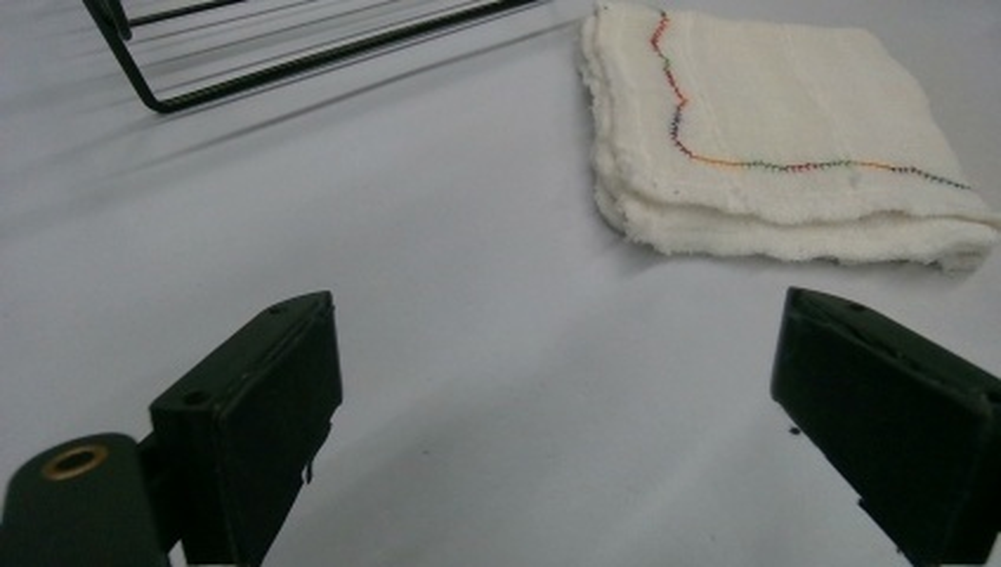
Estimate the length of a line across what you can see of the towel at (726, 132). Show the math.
Real size ≈ 13.8 cm
Edges: (596, 126), (947, 144)
Size in the image = sqrt((947 - 596)^2 + (144 - 126)^2) = 351 px
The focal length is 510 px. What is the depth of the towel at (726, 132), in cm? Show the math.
Depth = focal length * real size / size in the image = 510 * 13.8 / 351 = 20.1 cm
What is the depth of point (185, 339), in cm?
14.0
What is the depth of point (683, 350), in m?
0.152
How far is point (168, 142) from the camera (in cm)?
18.2
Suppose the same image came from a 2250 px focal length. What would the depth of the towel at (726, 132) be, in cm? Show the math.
Depth = focal length * real size / size in the image = 2250 * 13.8 / 351 = 88.5 cm
